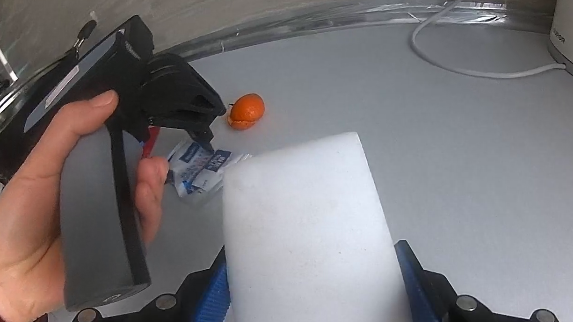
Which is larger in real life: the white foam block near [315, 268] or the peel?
the white foam block
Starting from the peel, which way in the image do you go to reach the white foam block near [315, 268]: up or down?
down
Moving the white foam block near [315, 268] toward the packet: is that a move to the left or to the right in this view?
left
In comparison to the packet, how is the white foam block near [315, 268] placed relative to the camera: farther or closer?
closer
